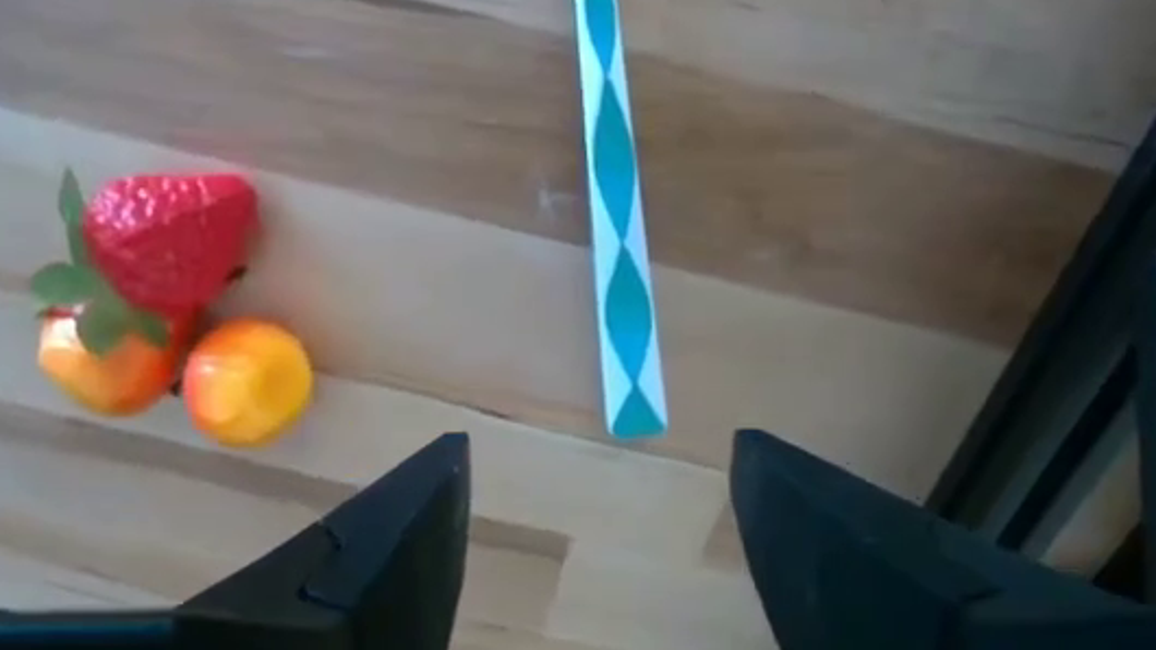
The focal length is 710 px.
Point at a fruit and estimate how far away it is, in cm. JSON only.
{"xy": [249, 374], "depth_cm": 15.8}
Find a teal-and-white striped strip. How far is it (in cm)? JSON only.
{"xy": [631, 367], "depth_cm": 16.3}
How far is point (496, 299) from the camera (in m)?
0.167
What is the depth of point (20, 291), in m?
0.180
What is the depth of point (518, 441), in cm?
18.5
